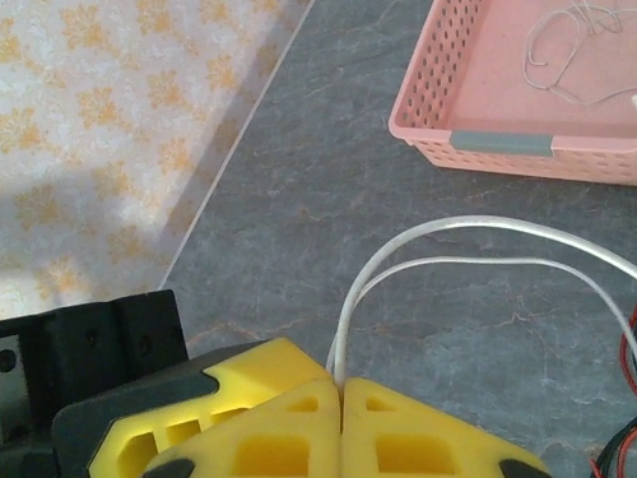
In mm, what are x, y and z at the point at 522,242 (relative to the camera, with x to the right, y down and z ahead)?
(173, 3, 412)

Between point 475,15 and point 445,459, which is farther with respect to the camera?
point 475,15

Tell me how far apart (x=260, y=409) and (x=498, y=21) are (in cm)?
53.7

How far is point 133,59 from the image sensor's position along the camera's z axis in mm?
645

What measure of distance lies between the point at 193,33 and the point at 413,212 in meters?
0.428

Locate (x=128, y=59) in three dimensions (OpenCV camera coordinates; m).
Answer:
(-0.245, -0.231, 0.641)

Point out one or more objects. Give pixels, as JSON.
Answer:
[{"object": "thin pale wire", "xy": [595, 36]}]

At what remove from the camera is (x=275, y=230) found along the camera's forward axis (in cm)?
58.9

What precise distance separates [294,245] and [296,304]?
0.069 metres

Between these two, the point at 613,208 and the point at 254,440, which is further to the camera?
the point at 613,208

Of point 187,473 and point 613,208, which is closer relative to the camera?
point 187,473

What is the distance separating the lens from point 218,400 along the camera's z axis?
4.58 inches

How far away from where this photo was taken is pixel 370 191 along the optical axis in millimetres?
528

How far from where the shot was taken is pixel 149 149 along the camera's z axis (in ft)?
2.281

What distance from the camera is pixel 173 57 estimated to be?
0.683 meters

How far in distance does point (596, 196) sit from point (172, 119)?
1.809 feet

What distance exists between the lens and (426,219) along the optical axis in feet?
1.559

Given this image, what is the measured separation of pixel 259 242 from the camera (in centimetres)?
59.8
